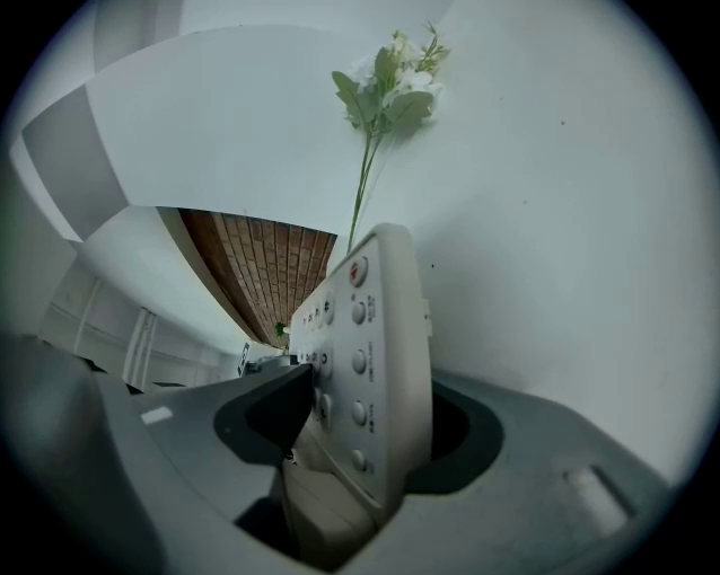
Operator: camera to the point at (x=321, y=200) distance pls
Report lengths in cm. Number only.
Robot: 34.3
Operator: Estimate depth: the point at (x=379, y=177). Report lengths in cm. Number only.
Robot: 23.3
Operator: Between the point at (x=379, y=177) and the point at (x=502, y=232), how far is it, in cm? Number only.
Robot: 21.9
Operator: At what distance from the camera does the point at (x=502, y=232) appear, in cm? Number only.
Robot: 7.1
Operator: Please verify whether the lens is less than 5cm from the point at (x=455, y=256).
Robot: No.
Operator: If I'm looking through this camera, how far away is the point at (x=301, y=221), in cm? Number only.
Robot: 39.0
